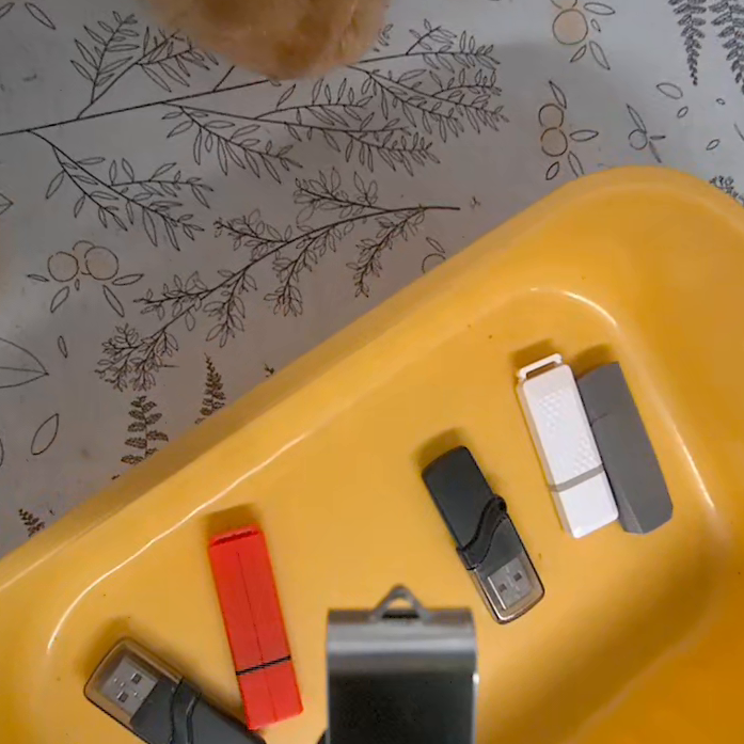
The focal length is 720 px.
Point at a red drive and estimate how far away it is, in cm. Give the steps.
Position in the image: (240, 563)
Edge pixels: (233, 531), (276, 721)
Apparent size = sqrt((276 - 233)**2 + (721 - 531)**2) = 195 px
True size ~ 5.5 cm
Distance = focal length * true size / apparent size = 720 * 5.5 / 195 = 20.3 cm
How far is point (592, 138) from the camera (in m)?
0.244
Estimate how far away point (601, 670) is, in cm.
24.9
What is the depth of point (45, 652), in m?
0.207
